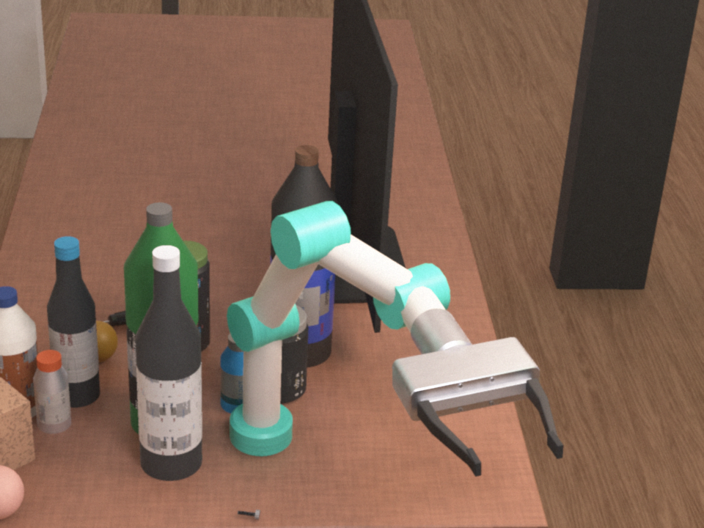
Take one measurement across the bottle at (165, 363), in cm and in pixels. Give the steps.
Physical span ~ 7.5 cm
Edges: (136, 364), (201, 362)
Span in pixels = sqrt((201 - 136)**2 + (364 - 362)**2) = 65 px
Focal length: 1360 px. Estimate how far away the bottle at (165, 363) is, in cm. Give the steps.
Depth = focal length * physical span / span in pixels = 1360 * 7.5 / 65 = 156.9 cm
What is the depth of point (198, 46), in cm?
281.6
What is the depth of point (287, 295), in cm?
155.1
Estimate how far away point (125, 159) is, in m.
2.369
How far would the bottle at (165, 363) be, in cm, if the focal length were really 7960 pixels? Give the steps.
Depth = focal length * physical span / span in pixels = 7960 * 7.5 / 65 = 918.5 cm
